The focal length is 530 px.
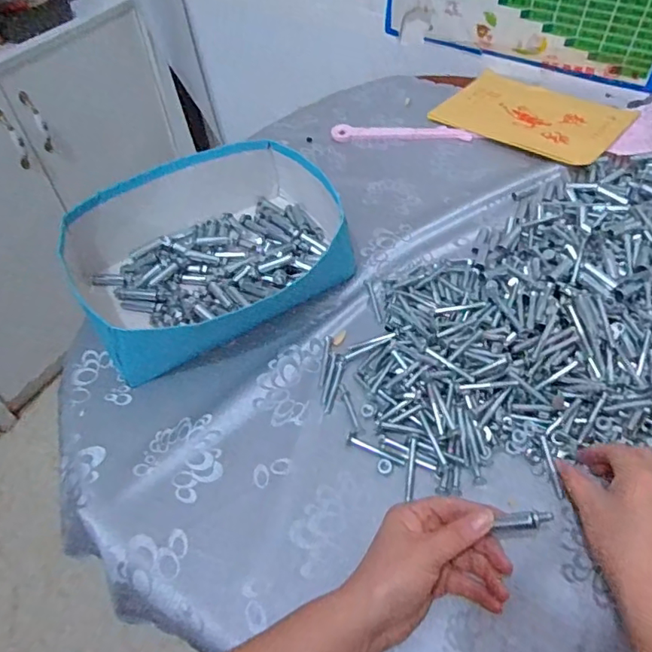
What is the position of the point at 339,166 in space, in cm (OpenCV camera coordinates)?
(1.9, -24.0, 76.6)

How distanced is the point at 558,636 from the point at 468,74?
0.842 meters

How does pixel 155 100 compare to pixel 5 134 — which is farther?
pixel 155 100

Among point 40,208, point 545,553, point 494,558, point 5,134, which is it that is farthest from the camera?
point 40,208

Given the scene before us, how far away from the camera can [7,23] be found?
3.371ft

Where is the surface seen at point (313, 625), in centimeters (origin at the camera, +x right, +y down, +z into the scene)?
(-0.9, 19.8, 38.2)

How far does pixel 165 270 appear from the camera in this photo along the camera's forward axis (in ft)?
2.024

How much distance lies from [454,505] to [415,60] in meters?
0.826

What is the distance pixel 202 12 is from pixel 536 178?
90.9 cm

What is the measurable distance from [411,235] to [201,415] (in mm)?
337

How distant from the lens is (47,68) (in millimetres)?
1042

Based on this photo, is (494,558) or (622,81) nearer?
(494,558)

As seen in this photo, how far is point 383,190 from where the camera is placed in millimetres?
726

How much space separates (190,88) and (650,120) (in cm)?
104.3

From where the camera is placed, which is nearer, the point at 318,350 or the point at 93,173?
the point at 318,350

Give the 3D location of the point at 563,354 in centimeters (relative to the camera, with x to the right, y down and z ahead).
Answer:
(22.7, 2.4, 51.7)

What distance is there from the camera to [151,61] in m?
1.266

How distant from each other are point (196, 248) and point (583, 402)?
0.457 meters

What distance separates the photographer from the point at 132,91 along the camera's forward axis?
127.9cm

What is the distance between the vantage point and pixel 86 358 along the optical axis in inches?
22.64

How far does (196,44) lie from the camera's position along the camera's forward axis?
1225 mm

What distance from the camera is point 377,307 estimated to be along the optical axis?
0.593m

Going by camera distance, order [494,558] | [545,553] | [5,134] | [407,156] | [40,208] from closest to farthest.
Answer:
[494,558], [545,553], [407,156], [5,134], [40,208]
